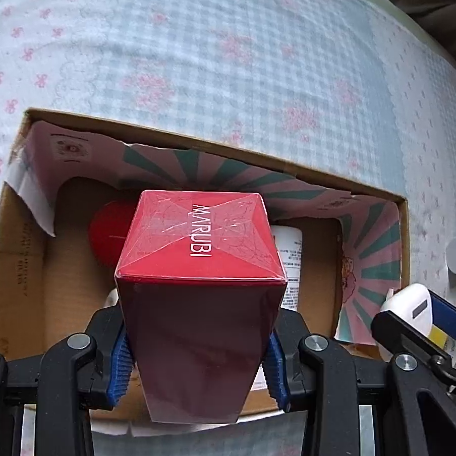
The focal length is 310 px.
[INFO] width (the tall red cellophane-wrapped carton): 4 centimetres
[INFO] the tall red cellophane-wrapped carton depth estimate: 8 centimetres
